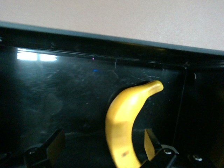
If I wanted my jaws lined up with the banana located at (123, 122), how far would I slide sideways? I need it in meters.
0.025 m to the right
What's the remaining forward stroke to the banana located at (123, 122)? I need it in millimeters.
around 16 mm
